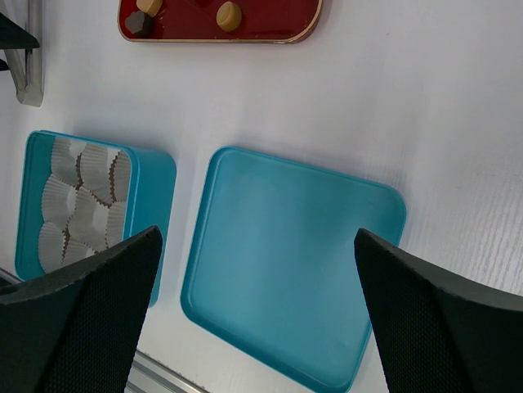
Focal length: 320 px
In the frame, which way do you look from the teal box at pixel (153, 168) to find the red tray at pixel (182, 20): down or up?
up

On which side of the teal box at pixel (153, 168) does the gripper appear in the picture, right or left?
right

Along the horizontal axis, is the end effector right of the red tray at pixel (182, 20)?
yes

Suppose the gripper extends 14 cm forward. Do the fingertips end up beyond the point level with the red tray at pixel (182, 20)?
no

